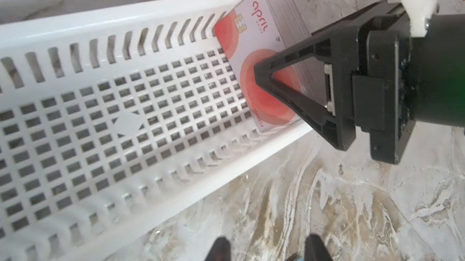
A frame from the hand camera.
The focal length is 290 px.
- How should I move, left or right, to get my gripper in line with the white slotted basket at (41, 135)?
- Left
